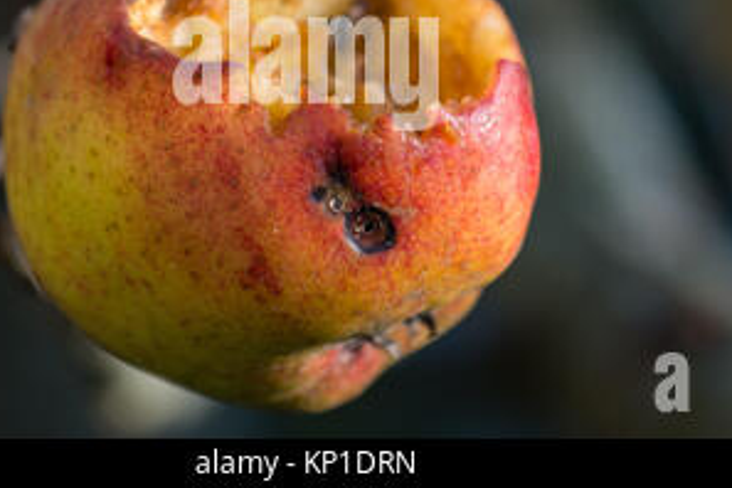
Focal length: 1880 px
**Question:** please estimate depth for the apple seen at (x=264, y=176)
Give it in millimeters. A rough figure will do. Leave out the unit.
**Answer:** 244

